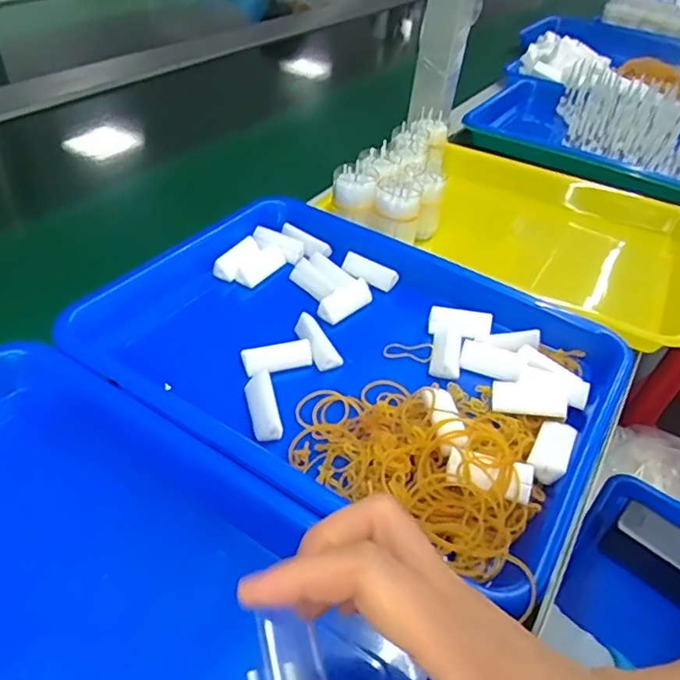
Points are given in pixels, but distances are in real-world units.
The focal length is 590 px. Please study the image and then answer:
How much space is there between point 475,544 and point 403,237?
1.070 feet

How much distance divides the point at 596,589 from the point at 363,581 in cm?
56.7

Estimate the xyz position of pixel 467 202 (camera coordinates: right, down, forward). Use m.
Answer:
(0.149, -0.160, 0.692)

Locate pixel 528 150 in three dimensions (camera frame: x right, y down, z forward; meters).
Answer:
(0.225, -0.227, 0.710)

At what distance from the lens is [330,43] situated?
2481mm

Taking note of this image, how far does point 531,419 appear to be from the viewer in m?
0.372

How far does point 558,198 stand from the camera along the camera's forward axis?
2.117ft

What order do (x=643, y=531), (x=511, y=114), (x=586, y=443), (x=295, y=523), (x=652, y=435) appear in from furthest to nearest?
(x=652, y=435), (x=511, y=114), (x=643, y=531), (x=586, y=443), (x=295, y=523)

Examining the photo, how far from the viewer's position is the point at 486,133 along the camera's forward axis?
2.354 feet

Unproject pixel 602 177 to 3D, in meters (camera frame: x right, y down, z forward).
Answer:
(0.306, -0.190, 0.693)

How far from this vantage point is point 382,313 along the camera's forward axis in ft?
1.502

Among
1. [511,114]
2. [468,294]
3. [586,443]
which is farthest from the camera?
[511,114]

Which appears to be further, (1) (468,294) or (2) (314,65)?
(2) (314,65)

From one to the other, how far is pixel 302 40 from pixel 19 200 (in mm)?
1430

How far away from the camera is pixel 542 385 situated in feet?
1.259

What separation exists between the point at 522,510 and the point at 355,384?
0.442 ft

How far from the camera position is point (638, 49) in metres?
1.368

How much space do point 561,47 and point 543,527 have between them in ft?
2.913

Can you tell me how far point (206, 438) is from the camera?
1.067 feet

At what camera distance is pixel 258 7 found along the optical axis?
216.0 cm

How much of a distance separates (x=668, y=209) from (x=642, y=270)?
0.066 m

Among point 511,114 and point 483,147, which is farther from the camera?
point 511,114

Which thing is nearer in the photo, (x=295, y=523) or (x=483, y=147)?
(x=295, y=523)
